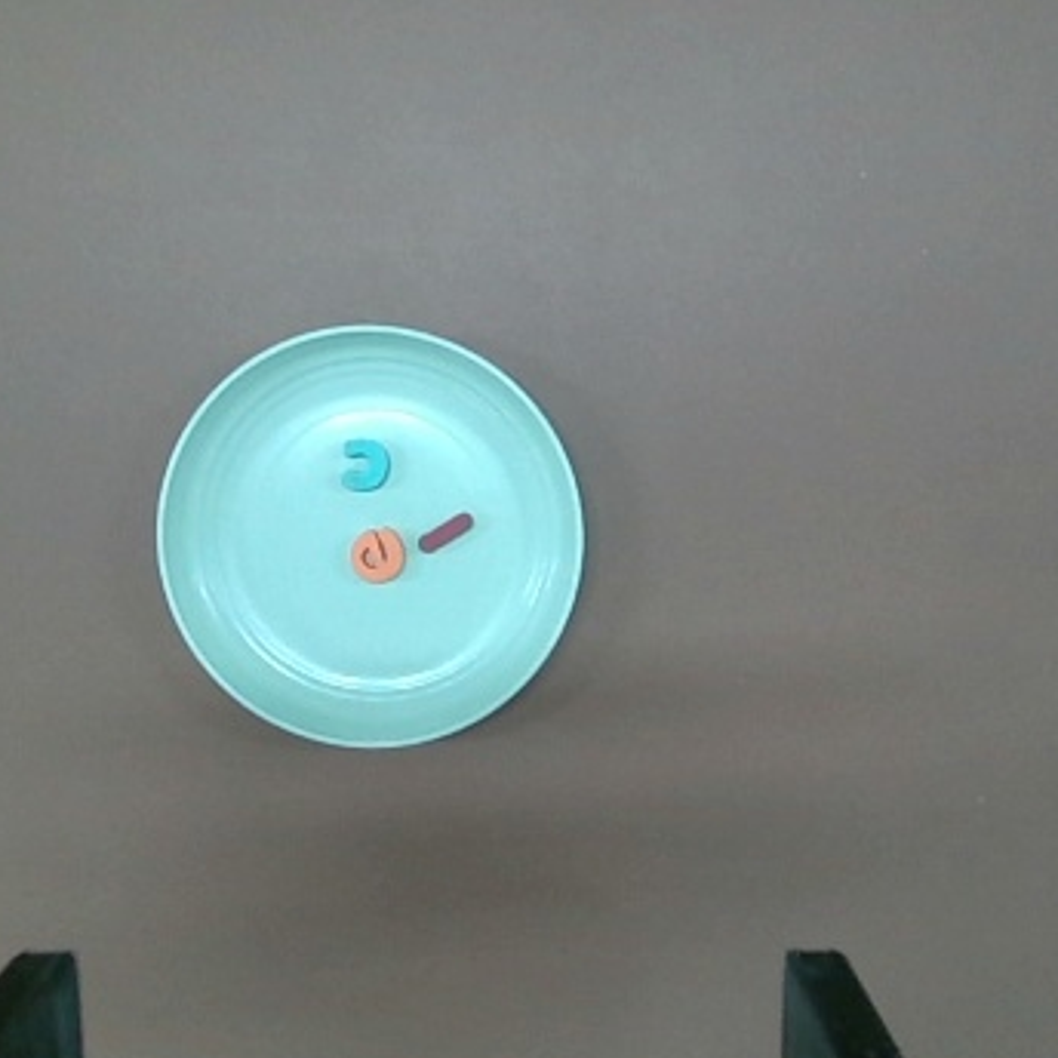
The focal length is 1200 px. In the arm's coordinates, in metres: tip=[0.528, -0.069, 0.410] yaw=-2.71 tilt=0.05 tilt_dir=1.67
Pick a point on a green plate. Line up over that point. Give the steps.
Green plate: pixel (256, 545)
Going straight down, the gripper lands at: (502, 545)
Gap right in the image ≈ -0.118 m
Gap up in the image ≈ 0.002 m
Image right, in the arm's axes = (cos(yaw), sin(yaw)) = (cos(-2.71), sin(-2.71)) = (-0.908, -0.418)
Image up, in the arm's axes = (-sin(yaw), cos(yaw)) = (0.418, -0.908)
Move = gap right × image right + gap up × image up = -0.118 × (-0.908, -0.418) + 0.002 × (0.418, -0.908) = (0.108, 0.048) m
Target = tip + move = (0.528, -0.069) + (0.108, 0.048) = (0.636, -0.021) m
Length of the move = √(0.108² + 0.048²) = 0.118 m
Already lined up (within 0.02 m)? 0.118 ≥ 0.02, so no
